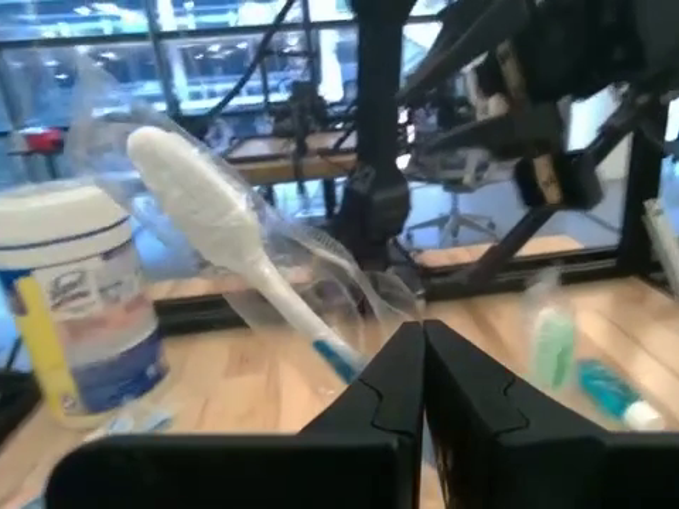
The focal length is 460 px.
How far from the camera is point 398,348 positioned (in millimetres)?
87

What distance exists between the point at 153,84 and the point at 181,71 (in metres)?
0.288

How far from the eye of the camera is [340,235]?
0.574 m

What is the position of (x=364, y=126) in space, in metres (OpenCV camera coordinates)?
(0.028, -0.139, 0.500)

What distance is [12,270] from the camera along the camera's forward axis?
1.263 ft

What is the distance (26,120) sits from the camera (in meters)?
4.441

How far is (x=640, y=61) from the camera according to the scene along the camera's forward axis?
212mm

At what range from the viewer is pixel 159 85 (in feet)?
14.463

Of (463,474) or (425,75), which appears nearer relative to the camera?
(463,474)

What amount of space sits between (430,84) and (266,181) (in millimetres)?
1623

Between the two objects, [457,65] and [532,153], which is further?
[532,153]

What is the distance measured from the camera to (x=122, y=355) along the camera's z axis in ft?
1.404

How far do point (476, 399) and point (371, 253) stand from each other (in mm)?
497

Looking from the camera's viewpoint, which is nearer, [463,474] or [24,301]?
[463,474]

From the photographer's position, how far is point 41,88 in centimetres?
437.9

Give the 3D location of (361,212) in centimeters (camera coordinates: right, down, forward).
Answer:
(2.7, -4.8, 53.3)

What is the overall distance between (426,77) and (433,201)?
3.303 m
